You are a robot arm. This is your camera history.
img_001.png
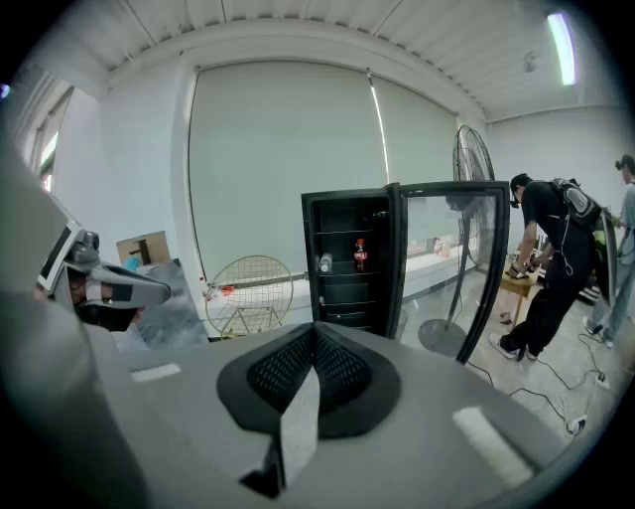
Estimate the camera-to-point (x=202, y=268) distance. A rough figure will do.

I'd say 111 cm.

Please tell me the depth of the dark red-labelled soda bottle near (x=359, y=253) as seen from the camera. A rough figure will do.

The depth is 70 cm.

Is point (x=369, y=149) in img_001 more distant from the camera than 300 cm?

No.

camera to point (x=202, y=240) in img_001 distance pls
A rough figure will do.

Somewhere near 108 cm.

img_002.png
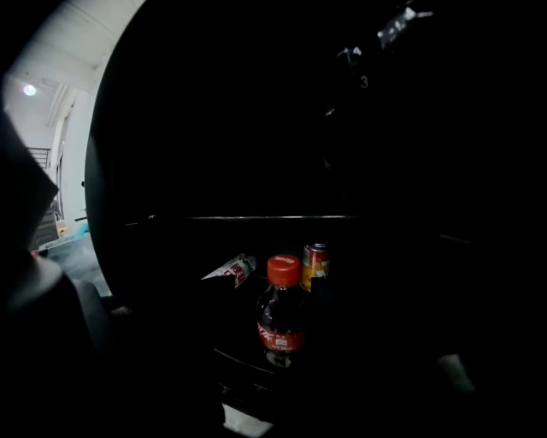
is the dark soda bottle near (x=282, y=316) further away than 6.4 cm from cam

Yes.

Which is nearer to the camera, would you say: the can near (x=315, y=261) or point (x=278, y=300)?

It's point (x=278, y=300).

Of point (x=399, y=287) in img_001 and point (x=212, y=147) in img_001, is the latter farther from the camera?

Yes.

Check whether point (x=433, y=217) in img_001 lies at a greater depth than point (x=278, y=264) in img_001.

No.

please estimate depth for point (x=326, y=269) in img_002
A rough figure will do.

I'd say 24 cm.

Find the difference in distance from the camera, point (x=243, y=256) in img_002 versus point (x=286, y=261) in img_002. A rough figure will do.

That's about 23 cm.

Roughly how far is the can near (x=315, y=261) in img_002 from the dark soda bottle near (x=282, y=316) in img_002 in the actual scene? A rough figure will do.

Around 18 cm, point to point.

